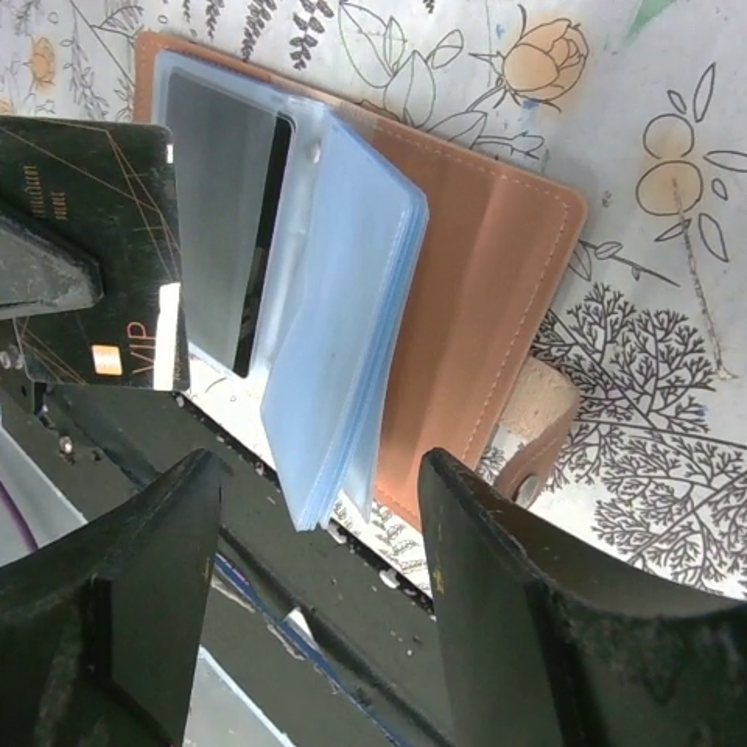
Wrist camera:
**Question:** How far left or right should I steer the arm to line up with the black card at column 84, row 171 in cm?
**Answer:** Measured left/right from the fingertips, the black card at column 84, row 171 sits 6.2 centimetres left.

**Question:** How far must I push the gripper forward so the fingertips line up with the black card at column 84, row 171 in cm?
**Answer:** Measured along the approach axis, the fingertips are short of the black card at column 84, row 171 by 7.4 centimetres.

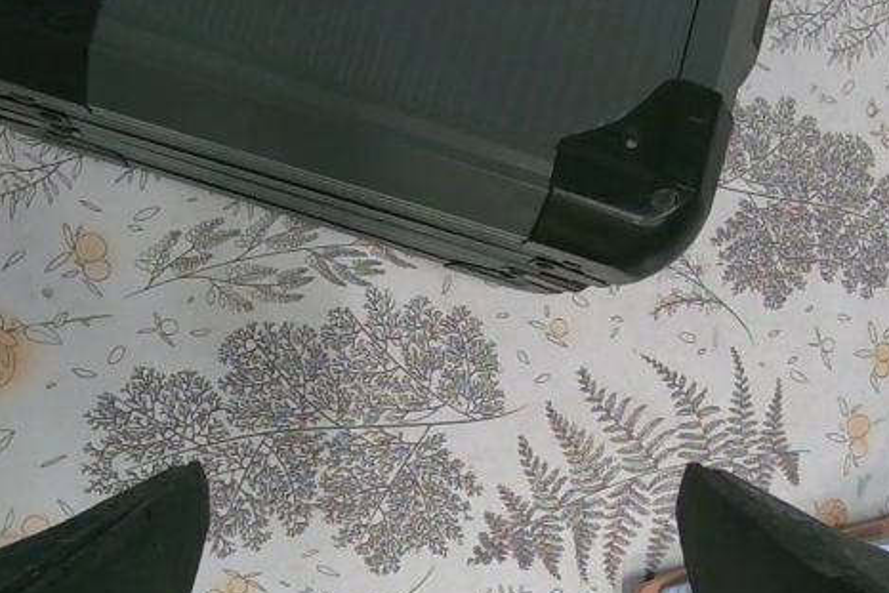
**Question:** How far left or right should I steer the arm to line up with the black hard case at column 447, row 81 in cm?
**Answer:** Measured left/right from the fingertips, the black hard case at column 447, row 81 sits 0.1 centimetres left.

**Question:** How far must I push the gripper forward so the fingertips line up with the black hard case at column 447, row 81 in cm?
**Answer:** Measured along the approach axis, the fingertips are short of the black hard case at column 447, row 81 by 10.4 centimetres.

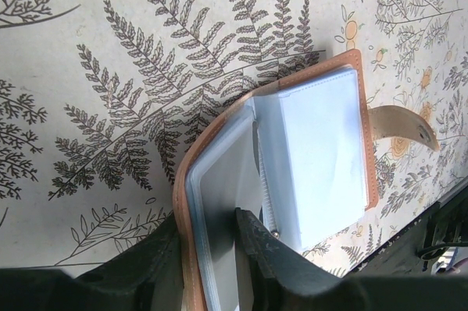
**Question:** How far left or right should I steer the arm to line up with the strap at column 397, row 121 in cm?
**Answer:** Measured left/right from the fingertips, the strap at column 397, row 121 sits 12.2 centimetres right.

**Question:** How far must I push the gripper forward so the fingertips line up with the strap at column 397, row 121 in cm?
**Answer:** Measured along the approach axis, the fingertips are short of the strap at column 397, row 121 by 9.0 centimetres.

